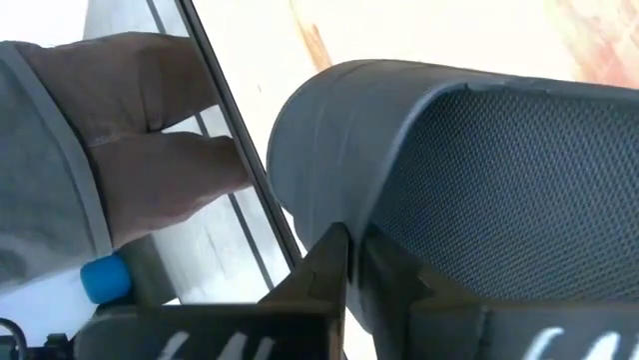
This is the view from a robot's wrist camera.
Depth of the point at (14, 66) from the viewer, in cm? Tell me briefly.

Around 50.5 cm.

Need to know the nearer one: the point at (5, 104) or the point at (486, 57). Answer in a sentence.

The nearer one is the point at (486, 57).

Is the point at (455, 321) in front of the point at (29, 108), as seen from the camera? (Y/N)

Y

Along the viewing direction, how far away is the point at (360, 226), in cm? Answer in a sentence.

That's 10.0 cm.

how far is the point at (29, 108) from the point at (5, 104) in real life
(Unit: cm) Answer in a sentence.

It comes to 2.6 cm.

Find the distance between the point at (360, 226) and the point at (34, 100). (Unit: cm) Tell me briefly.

Somewhere around 64.3 cm.

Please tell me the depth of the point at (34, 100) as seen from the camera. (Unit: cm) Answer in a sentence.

The depth is 51.1 cm.

